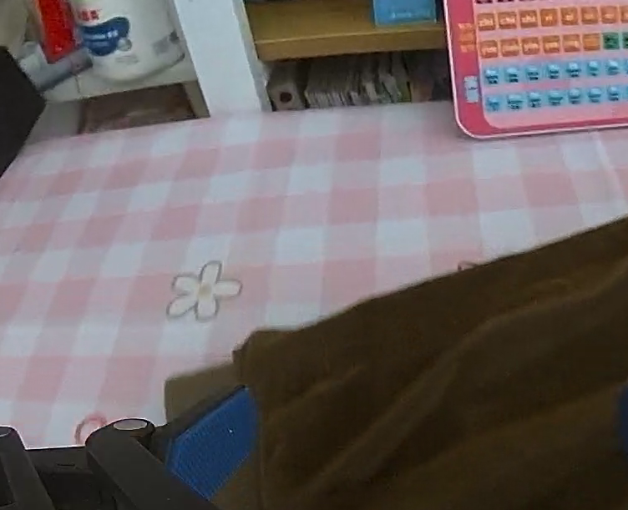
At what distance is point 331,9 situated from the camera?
418 mm

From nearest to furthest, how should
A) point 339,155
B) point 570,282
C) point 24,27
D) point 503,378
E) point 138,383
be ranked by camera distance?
point 503,378
point 570,282
point 138,383
point 339,155
point 24,27

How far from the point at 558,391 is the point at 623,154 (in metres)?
0.17

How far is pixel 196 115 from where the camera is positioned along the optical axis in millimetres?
461

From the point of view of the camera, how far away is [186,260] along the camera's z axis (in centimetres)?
32.9

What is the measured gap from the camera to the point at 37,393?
28.7 cm

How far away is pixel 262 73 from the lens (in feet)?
1.36

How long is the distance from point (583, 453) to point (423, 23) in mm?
291

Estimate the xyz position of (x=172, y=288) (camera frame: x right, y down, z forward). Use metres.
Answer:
(-0.073, 0.017, 0.316)

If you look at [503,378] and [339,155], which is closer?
[503,378]

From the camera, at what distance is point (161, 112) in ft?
1.53

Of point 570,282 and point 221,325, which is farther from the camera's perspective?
point 221,325

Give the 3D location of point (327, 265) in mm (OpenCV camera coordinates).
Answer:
(7, 5, 305)

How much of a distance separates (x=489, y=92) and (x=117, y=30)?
0.954ft

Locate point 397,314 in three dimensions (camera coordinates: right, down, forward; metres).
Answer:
(0.032, 0.023, 0.239)

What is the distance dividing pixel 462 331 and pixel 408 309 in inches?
0.91

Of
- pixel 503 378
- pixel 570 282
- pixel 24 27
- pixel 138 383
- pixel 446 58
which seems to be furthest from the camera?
pixel 24 27

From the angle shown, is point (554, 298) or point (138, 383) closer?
point (554, 298)

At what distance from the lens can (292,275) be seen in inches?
12.01

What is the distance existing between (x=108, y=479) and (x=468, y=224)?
0.25 metres

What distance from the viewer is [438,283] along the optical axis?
0.25 meters

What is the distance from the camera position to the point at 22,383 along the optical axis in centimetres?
29.4

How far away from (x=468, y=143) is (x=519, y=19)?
7.8cm
